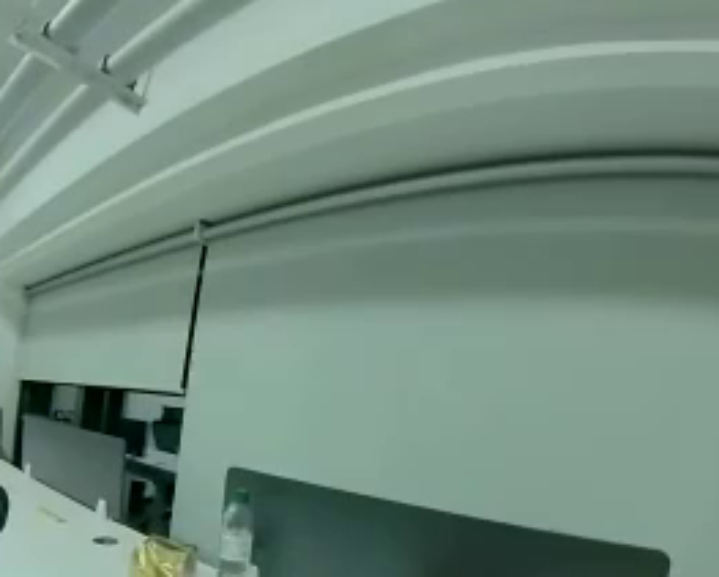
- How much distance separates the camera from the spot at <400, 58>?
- About 1.07 m from the camera.
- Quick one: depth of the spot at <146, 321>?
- It's roughly 1.55 m from the lens.
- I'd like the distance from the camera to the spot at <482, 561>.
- It's 0.54 m away.
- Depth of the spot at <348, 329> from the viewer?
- 1.11 m.
